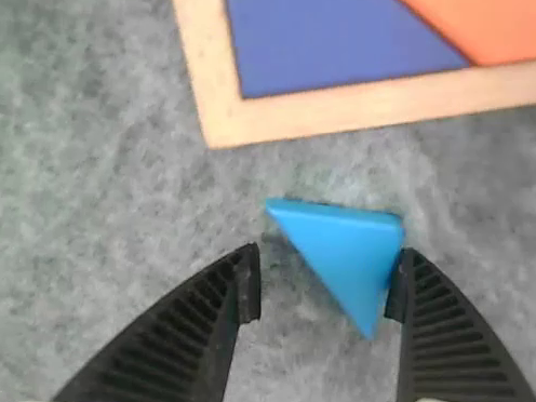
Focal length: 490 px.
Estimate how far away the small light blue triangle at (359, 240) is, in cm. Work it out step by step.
Real size ~ 2.4 cm
Opposite edges: (316, 275), (393, 214)
Apparent size = sqrt((393 - 316)**2 + (275 - 214)**2) = 98 px
Distance = focal length * real size / apparent size = 490 * 2.4 / 98 = 12.0 cm
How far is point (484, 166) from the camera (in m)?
0.123
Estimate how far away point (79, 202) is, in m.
0.119
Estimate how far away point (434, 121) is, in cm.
11.8
